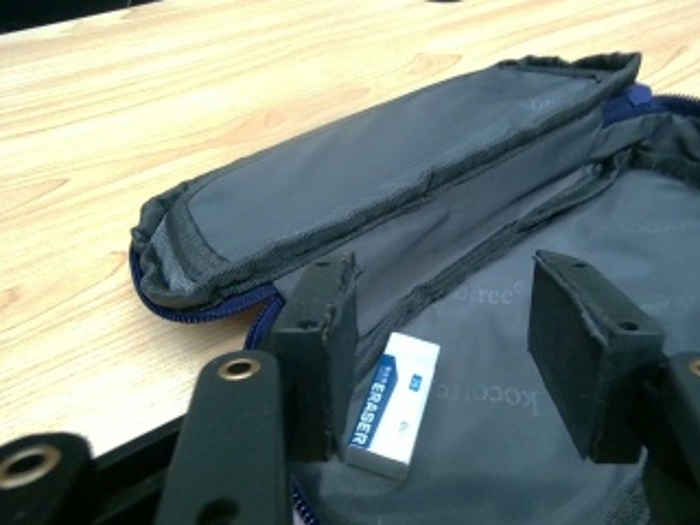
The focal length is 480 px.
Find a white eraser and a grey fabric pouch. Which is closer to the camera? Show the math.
White eraser: at (383, 436), depth ≈ 13.6 cm
Grey fabric pouch: at (532, 158), depth ≈ 18.5 cm
Compare the depths: 13.6 < 18.5
Answer: white eraser
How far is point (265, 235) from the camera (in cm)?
15.5
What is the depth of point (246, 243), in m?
0.154
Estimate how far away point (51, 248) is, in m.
0.205
